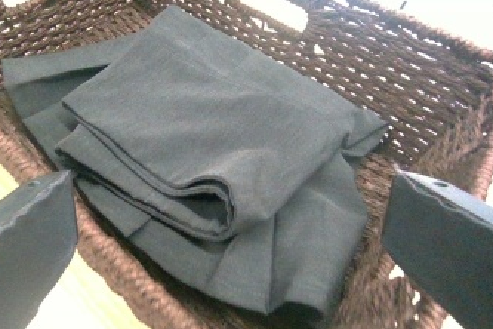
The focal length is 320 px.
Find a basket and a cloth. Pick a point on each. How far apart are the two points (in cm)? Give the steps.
Basket: pixel (407, 70), depth ≈ 25.6 cm
Cloth: pixel (210, 144), depth ≈ 25.6 cm
Offset in the image plane ≈ 16.9 cm
Depth offset = 25.6 - 25.6 = 0.0 cm
Total distance = sqrt(offset in the image plane^2 + depth offset^2) = sqrt(16.9^2 + 0.0^2) = 16.9 cm
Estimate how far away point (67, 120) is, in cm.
28.1
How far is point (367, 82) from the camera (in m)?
0.283
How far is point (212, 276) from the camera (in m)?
0.192
